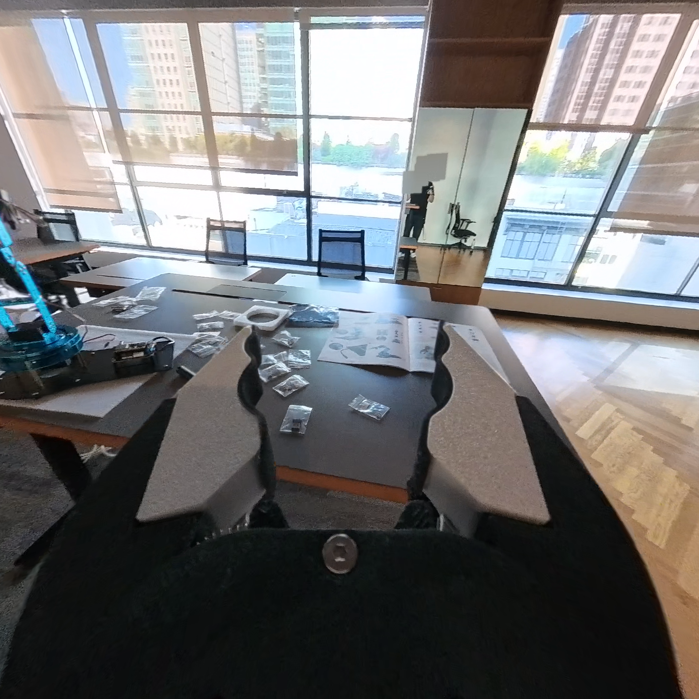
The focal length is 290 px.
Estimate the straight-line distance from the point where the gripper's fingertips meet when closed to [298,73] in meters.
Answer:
4.189

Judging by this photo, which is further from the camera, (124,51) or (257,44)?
(124,51)

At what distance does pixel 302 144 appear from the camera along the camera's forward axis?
3.428 metres

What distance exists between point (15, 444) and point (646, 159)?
5.522 meters

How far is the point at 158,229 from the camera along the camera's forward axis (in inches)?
166.78

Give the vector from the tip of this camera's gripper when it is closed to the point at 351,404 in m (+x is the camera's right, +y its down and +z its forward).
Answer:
(0.004, 0.115, 0.384)

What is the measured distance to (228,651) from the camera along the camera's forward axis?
0.040 meters

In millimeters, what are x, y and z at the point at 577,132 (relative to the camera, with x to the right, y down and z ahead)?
(2274, -2165, 2924)

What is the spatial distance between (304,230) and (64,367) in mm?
3737

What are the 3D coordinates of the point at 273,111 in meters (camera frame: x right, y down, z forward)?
(-0.860, -2.699, 3.322)

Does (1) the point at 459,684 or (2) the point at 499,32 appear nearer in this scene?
(1) the point at 459,684

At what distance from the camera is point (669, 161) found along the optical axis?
2878mm

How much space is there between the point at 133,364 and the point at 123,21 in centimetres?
474.1

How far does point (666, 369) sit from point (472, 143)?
2.773 meters

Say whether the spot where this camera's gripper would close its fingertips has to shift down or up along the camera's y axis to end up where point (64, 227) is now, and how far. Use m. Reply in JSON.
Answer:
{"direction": "up", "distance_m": 1.159}

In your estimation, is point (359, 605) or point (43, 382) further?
point (43, 382)

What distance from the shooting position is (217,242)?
301.1cm

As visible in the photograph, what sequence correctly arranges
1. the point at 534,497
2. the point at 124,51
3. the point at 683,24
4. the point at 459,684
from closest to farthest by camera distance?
the point at 459,684 < the point at 534,497 < the point at 683,24 < the point at 124,51

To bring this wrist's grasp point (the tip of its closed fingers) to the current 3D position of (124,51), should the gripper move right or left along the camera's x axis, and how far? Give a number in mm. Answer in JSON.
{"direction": "left", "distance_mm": 2489}

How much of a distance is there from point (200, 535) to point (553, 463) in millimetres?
79

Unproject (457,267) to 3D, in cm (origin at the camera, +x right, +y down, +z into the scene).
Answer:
(117.2, -88.4, 317.4)

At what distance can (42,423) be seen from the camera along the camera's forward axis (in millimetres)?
469

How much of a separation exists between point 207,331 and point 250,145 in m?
3.767

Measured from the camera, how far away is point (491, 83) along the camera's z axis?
8.659ft

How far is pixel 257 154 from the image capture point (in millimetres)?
3569

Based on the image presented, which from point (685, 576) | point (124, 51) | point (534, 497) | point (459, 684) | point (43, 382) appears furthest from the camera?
point (124, 51)

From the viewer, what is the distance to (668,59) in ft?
8.319
